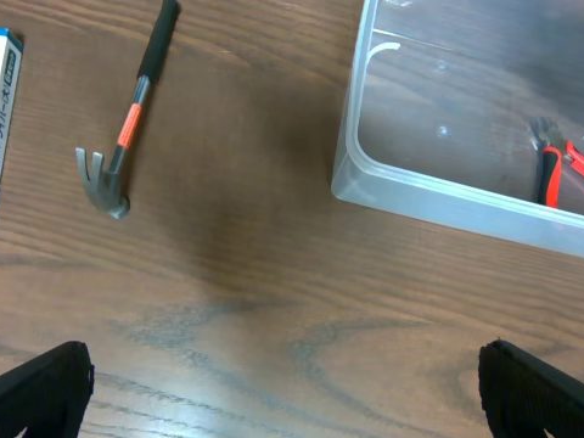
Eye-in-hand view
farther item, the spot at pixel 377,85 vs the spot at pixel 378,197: spot at pixel 377,85
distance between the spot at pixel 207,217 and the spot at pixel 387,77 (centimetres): 19.5
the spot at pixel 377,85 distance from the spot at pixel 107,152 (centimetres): 22.6
